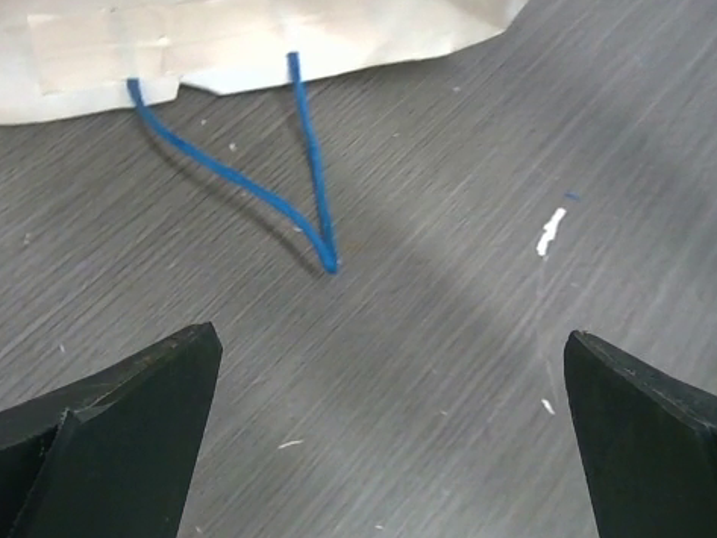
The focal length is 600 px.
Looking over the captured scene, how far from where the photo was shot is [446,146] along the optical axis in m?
0.31

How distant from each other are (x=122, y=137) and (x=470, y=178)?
0.552 feet

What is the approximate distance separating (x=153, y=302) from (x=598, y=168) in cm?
24.5

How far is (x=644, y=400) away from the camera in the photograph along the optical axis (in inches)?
3.88

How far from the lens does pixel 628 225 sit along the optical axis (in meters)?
0.32

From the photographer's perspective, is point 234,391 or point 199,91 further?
point 199,91

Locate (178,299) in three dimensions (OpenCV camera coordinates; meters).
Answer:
(-0.076, 0.013, 0.257)

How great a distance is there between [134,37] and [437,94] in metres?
0.15

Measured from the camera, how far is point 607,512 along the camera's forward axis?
11.6cm

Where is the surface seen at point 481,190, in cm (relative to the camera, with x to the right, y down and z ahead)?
(6.4, -4.1, 30.7)

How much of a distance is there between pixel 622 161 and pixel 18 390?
0.32 metres

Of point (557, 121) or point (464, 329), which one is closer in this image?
point (464, 329)

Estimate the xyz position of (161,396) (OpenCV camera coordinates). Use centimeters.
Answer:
(-3.8, 2.5, 11.7)

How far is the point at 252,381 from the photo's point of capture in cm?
25.4

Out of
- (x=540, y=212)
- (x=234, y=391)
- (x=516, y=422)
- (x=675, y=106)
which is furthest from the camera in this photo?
(x=675, y=106)

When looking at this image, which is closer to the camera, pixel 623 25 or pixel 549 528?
pixel 549 528

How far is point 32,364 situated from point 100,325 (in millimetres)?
28

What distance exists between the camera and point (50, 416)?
3.60 inches

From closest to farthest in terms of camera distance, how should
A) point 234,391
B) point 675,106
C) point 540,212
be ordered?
point 234,391 < point 540,212 < point 675,106

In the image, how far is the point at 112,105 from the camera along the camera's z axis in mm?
272

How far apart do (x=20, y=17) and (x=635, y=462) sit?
0.994 ft

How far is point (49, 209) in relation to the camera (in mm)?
255

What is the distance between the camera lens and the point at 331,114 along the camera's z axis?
0.981 ft
